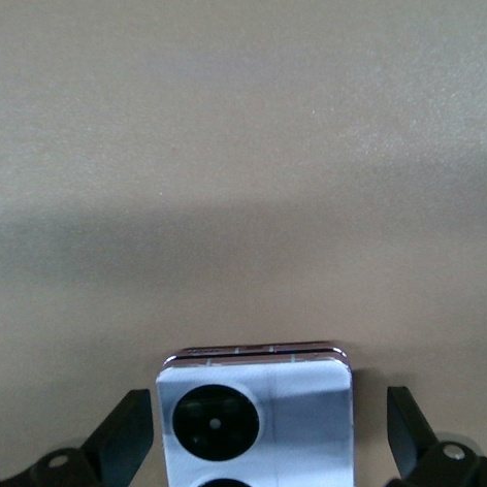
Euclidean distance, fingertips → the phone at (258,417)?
Distance is 19 millimeters.
